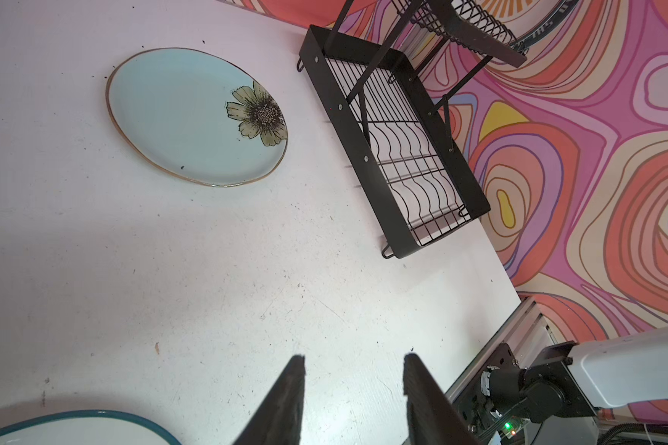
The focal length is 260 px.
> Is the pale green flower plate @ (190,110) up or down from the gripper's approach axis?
Up.
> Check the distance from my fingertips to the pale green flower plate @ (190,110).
Approximately 376 mm.
